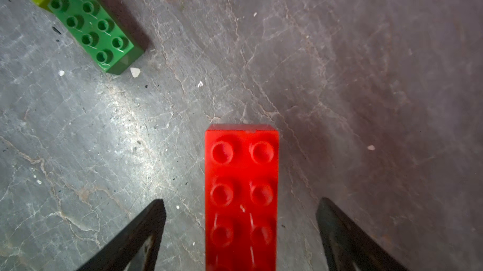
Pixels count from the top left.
- gripper line to the red oblong brick at (241, 188), vertical (wrist cam) (inches; use signs: + is up): 1.1
